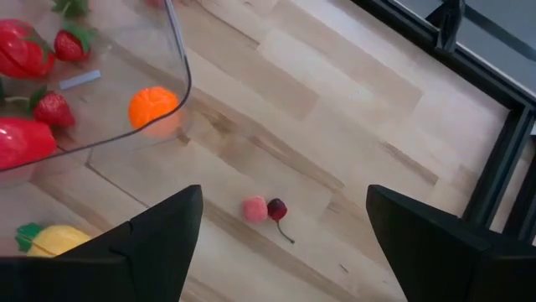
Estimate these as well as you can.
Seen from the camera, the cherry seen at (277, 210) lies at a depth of 28.8 centimetres.
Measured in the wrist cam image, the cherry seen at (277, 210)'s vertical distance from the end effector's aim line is 10.4 centimetres down.
